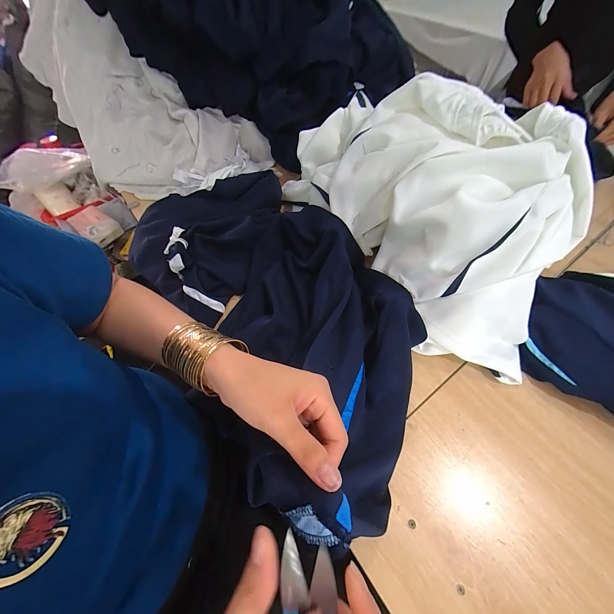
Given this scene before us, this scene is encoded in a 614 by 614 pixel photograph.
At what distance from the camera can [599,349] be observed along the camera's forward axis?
365mm

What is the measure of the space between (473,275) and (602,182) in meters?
0.609

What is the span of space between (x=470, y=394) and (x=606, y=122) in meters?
0.887

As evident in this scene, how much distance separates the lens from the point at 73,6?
2.401 ft

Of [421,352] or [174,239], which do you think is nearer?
[421,352]

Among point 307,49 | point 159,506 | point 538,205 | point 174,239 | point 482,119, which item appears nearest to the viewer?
point 159,506

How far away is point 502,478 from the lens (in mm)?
324

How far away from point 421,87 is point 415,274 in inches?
11.12

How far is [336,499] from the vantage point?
0.173 meters

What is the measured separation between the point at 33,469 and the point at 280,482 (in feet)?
0.464

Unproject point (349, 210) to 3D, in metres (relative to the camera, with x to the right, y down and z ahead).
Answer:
(0.075, -0.173, 0.463)

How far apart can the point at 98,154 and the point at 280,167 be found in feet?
1.526

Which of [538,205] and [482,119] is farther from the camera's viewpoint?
[482,119]

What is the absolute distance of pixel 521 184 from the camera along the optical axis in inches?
13.55

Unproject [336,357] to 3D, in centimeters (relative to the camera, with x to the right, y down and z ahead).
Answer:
(4.1, 6.9, 35.5)

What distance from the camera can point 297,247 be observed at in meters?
0.475

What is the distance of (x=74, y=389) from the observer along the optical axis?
0.550 feet

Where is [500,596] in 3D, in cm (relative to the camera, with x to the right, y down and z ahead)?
(20.1, 30.0, 26.9)

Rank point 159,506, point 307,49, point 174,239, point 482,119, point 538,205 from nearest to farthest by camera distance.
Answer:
point 159,506
point 538,205
point 482,119
point 174,239
point 307,49

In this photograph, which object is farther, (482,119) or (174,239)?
(174,239)

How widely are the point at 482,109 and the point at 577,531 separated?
0.549 meters

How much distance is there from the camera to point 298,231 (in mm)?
475

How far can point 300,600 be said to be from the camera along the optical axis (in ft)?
0.429
